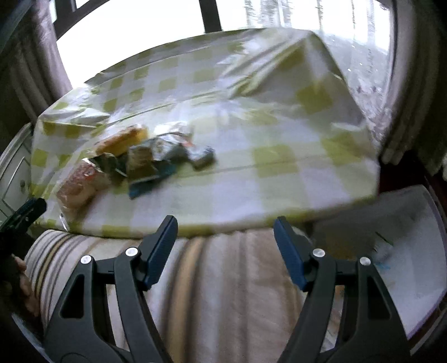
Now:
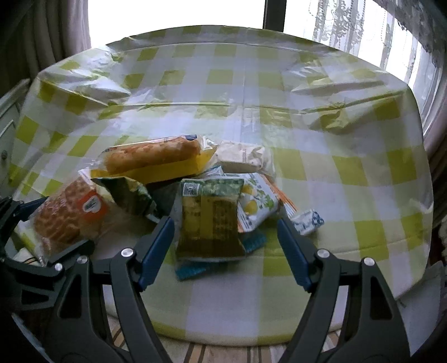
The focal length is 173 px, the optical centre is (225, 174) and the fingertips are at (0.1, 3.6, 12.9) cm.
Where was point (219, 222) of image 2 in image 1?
[141, 158]
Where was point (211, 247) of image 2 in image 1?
[141, 172]
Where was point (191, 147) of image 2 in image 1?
[134, 130]
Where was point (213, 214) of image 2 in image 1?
[139, 154]
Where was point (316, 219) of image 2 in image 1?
[208, 150]
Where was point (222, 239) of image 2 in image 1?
[144, 166]
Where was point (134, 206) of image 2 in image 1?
[109, 167]
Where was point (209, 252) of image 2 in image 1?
[140, 176]
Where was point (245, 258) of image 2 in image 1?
[162, 178]
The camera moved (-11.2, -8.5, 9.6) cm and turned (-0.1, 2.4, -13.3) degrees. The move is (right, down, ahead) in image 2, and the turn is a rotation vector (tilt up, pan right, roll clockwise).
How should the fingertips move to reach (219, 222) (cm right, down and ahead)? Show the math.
Same point in image 1: (141, 158)
Lens distortion: too large to triangulate
Depth by eye ≈ 11.8 cm
Right of the camera ≈ -0.5 cm
Down from the camera ≈ 3.4 cm
From the fingertips = (right, down, depth) - fingertips = (-0.5, 3.4, 11.8) - (0.1, 3.6, 12.9) = (-0.6, -0.2, -1.1) cm
Between the fingers? yes
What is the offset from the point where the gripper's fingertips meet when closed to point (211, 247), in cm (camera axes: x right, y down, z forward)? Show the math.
Same point in image 1: (141, 172)
Lens distortion: too large to triangulate
Depth by eye ≈ 11.6 cm
Right of the camera ≈ -1.0 cm
Down from the camera ≈ 5.3 cm
From the fingertips = (right, down, depth) - fingertips = (-1.0, 5.3, 11.6) - (0.1, 3.6, 12.9) = (-1.1, 1.7, -1.3) cm
Between the fingers? maybe
